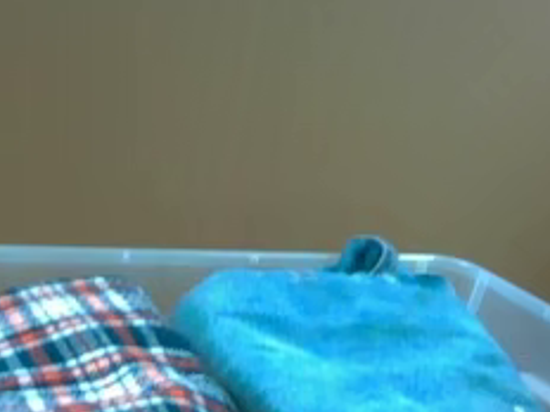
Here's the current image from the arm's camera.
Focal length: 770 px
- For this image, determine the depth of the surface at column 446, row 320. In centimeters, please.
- 41.8cm
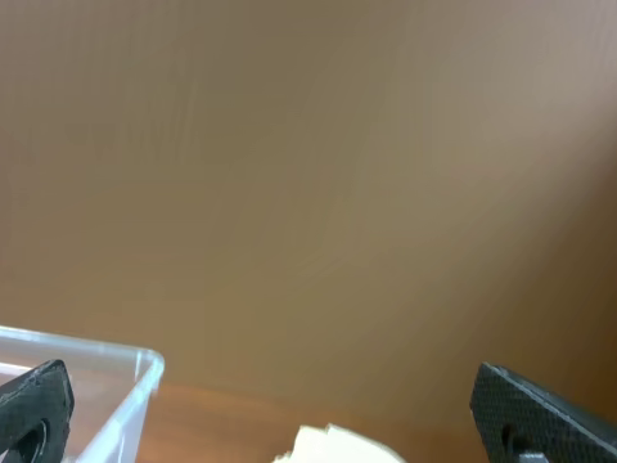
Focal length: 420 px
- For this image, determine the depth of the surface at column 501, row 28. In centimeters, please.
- 56.4cm
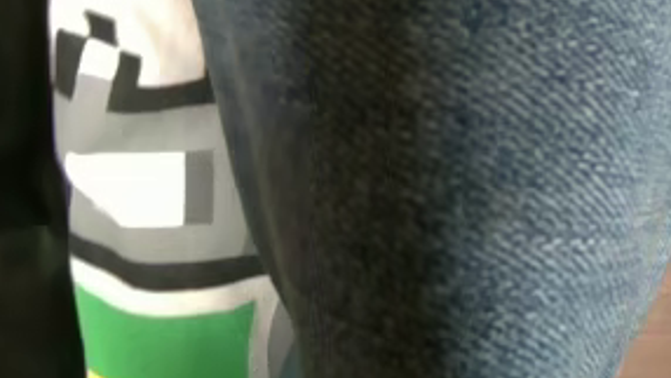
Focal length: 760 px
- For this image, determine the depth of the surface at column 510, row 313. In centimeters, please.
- 6.5cm
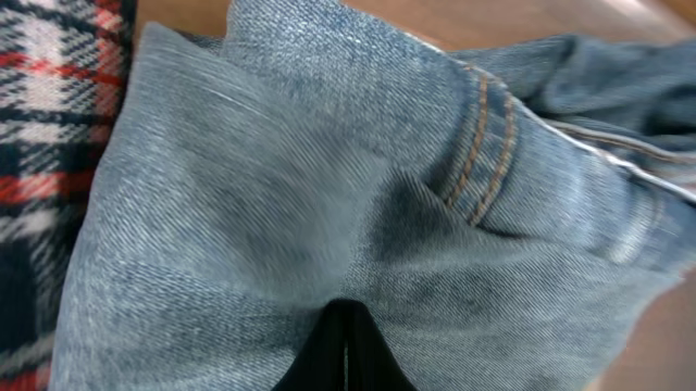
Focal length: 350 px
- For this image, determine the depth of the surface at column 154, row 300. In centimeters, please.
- 9.4cm
